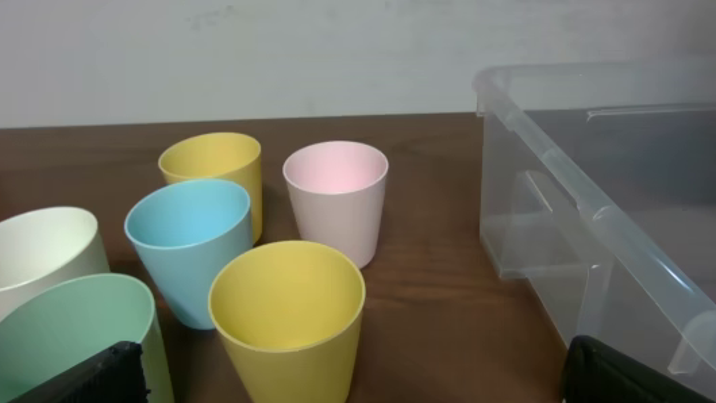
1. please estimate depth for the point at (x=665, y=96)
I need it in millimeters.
~351 mm
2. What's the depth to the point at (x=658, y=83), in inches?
~13.6 in
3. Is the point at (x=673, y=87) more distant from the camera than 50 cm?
no
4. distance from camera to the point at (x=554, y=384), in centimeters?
~26.2 cm
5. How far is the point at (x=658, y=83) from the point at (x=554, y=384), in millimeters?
~246 mm
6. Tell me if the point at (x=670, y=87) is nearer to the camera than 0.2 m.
no
